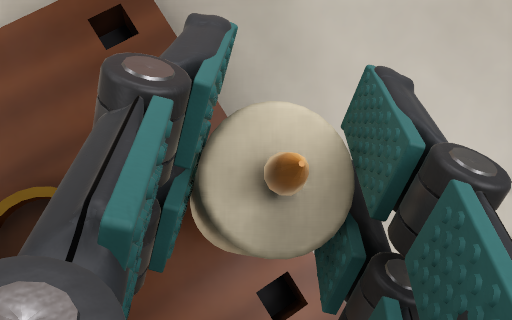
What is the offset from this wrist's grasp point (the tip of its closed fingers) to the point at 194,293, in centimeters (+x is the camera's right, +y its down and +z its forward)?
(-3.1, 5.7, 7.2)

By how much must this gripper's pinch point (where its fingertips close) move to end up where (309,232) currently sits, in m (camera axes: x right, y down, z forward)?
(0.007, 0.019, -0.016)

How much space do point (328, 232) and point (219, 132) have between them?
0.113ft

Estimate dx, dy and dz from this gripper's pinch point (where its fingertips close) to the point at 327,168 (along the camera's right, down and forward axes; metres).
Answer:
(0.012, 0.004, -0.013)

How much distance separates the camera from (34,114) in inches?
8.06

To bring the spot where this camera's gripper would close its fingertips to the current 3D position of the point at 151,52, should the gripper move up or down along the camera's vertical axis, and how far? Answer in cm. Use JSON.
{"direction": "up", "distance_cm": 4.6}

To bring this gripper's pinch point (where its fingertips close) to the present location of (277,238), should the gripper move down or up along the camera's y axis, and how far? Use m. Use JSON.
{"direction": "down", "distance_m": 0.020}

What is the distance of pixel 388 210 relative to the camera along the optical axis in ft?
0.339

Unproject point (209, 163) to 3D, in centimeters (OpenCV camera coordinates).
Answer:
(-1.1, 0.1, 11.2)

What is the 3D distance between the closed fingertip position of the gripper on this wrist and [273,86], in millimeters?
129

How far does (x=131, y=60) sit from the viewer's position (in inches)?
3.36

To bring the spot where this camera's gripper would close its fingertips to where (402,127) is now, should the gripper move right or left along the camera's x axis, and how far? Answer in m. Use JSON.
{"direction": "right", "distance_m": 0.025}

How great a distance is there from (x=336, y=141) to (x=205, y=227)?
0.044 meters

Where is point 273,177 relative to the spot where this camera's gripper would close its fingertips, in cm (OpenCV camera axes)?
(-0.1, 0.6, -2.6)

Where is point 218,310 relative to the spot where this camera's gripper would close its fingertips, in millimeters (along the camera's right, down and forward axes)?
(-21, 64, 72)

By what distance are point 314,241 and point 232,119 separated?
0.034 m

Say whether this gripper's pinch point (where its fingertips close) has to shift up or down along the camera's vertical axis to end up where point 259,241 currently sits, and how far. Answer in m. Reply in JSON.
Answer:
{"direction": "down", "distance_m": 0.021}

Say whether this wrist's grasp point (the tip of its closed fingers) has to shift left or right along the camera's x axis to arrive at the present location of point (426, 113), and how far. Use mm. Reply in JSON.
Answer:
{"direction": "right", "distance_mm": 34}

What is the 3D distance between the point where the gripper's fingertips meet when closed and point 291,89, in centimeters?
13.0

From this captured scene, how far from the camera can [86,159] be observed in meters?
0.067
